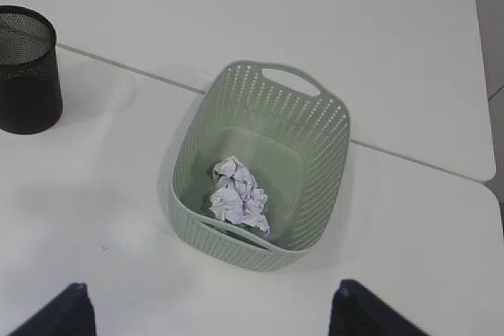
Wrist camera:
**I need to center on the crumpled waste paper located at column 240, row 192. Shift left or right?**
For the crumpled waste paper located at column 240, row 192, it's right.

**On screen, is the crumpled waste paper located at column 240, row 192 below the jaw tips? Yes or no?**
No.

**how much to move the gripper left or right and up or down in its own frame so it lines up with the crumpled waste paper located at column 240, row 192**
The in-plane displacement from the gripper axis to the crumpled waste paper located at column 240, row 192 amounts to 3.6 centimetres right and 10.9 centimetres down.

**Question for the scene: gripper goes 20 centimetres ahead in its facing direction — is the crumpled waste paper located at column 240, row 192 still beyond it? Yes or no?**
Yes

